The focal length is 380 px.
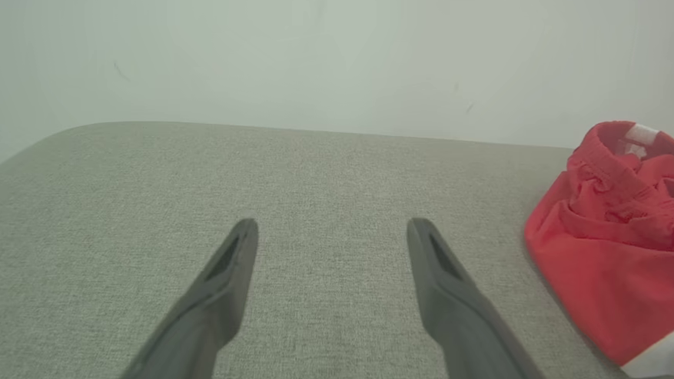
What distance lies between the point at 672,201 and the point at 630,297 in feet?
0.24

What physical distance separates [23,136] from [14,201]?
0.46 meters

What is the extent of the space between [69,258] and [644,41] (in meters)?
0.82

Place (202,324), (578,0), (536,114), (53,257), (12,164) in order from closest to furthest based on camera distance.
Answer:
1. (202,324)
2. (53,257)
3. (12,164)
4. (578,0)
5. (536,114)

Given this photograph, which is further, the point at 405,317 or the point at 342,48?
the point at 342,48

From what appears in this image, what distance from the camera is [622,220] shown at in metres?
0.25

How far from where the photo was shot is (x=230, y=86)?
61.5 centimetres

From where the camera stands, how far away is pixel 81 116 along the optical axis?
0.63 meters

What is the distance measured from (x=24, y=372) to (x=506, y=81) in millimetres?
686

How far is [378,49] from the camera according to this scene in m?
0.60

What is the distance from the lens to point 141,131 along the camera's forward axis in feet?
1.43

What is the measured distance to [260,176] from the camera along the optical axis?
339mm

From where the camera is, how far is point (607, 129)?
27.7 centimetres

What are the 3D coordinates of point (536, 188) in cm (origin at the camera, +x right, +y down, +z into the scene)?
(19.4, 0.0, 36.0)

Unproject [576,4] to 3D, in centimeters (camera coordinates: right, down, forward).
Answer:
(36.4, -28.0, 57.7)

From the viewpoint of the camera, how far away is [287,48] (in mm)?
592

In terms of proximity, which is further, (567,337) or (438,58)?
(438,58)

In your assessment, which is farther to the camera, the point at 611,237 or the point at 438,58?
the point at 438,58

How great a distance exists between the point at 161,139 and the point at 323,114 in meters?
0.30

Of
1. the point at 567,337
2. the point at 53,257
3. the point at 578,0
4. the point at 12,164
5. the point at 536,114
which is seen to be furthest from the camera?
the point at 536,114

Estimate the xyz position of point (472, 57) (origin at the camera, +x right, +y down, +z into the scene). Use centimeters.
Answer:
(21.6, -20.9, 60.8)

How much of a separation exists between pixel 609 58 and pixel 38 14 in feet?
2.95

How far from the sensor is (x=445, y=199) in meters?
0.33
